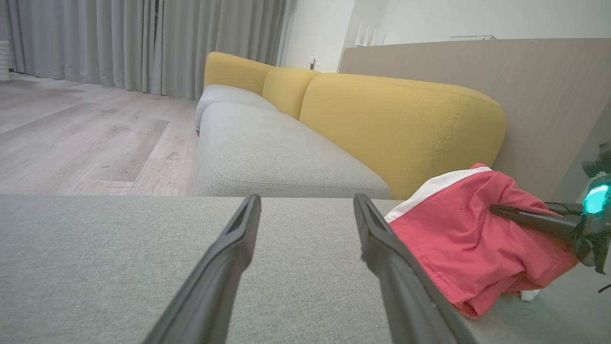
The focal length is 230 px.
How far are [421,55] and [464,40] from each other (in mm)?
209

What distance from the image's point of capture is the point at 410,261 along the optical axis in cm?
6.7

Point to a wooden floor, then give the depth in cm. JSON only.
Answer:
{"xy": [72, 139], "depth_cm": 123.6}

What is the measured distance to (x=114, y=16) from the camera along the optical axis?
2.494 metres

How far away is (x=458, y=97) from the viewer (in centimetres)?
66.2

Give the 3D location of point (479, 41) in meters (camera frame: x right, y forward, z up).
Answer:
(0.675, 0.872, 0.544)

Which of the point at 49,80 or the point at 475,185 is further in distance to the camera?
the point at 49,80

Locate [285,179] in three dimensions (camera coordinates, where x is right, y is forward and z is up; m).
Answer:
(-0.049, 0.576, 0.006)

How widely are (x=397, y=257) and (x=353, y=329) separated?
0.161 metres

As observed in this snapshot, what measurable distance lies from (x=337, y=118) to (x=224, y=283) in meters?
1.166

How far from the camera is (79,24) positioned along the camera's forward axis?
2439 mm

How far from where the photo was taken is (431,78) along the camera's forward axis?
1053 mm

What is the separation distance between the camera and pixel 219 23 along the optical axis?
291.9 cm

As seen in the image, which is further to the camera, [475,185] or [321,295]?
[475,185]

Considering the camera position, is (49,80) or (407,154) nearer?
(407,154)

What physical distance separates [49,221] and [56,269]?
0.286ft

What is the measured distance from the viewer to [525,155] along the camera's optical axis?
0.720m

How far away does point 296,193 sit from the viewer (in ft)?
1.892
